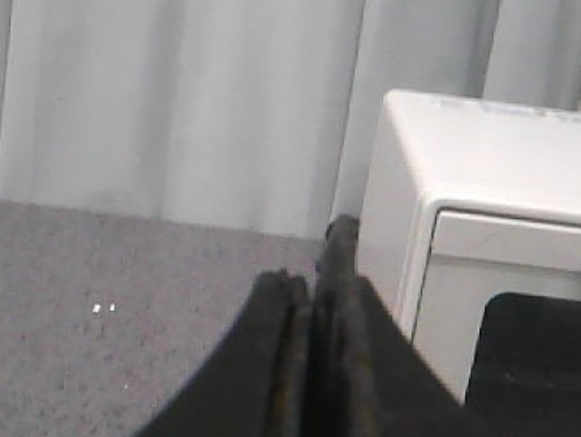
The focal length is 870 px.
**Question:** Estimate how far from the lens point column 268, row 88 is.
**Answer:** 791 millimetres

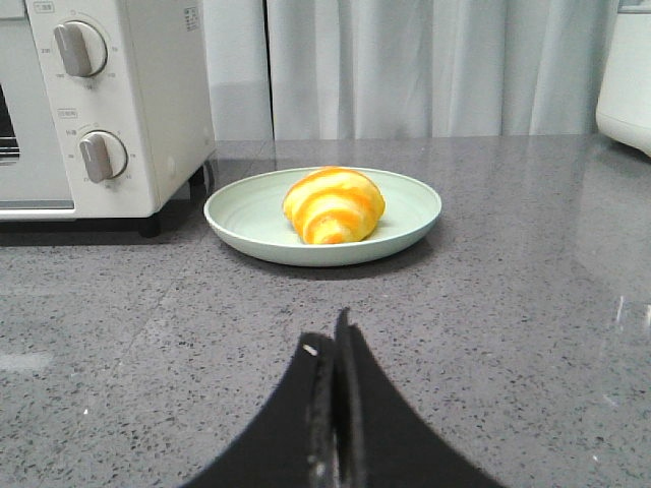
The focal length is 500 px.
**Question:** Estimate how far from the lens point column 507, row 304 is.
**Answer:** 315 millimetres

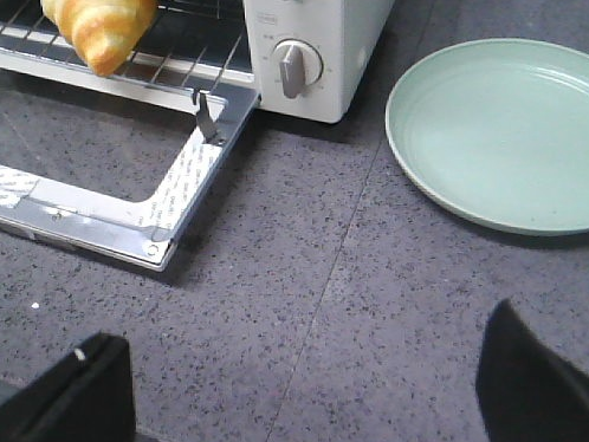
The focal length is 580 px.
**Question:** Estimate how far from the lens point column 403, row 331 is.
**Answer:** 359 millimetres

